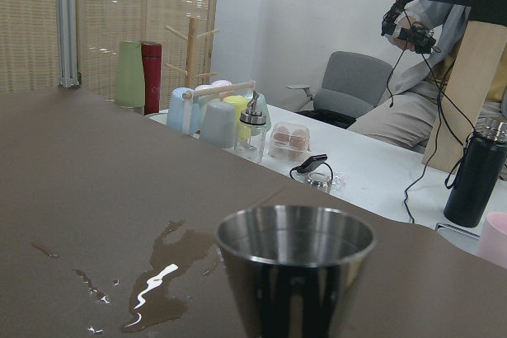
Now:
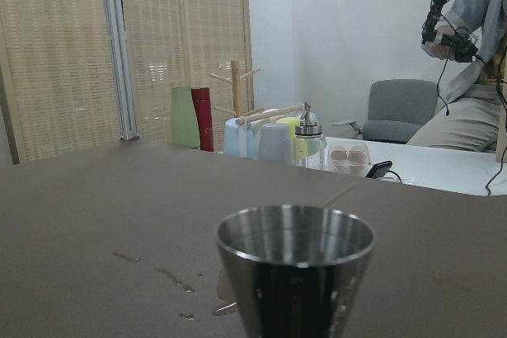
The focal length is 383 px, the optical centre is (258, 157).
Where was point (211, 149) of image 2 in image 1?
[156, 110]
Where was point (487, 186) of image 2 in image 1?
[406, 191]
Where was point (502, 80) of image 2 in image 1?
[444, 88]
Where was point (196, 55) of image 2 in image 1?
out of view
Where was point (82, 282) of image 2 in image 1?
out of view
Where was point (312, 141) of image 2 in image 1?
[255, 130]
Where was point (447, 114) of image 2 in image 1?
[391, 106]
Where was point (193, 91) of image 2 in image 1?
[143, 47]
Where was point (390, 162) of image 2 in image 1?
[325, 156]
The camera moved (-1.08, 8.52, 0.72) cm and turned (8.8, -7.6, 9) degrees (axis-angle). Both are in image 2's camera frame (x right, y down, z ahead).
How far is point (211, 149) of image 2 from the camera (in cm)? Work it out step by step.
Match in image 1: (156, 110)
Lens distortion: small
Without the rotation = (156, 110) rotated by (-8.8, 7.6, -9) degrees = (208, 181)
Parallax in y = 181 - 149 = 32 px
Pixels from centre = 181 - 157 = 24 px
Depth = (focal length * move down - pixels from centre * move ahead) / parallax = (383 * 8.52 - 24 * 0.72) / 32 = (3263.16 - 17.28) / 32 = 3245.88 / 32 = 101.4 cm
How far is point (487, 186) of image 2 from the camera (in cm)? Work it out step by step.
Match in image 1: (406, 191)
Lens distortion: small
Without the rotation = (406, 191) rotated by (-8.8, 7.6, -9) degrees = (481, 225)
Parallax in y = 225 - 186 = 39 px
Pixels from centre = 225 - 157 = 68 px
Depth = (focal length * move down - pixels from centre * move ahead) / parallax = (383 * 8.52 - 68 * 0.72) / 39 = (3263.16 - 48.96) / 39 = 3214.2 / 39 = 82.4 cm
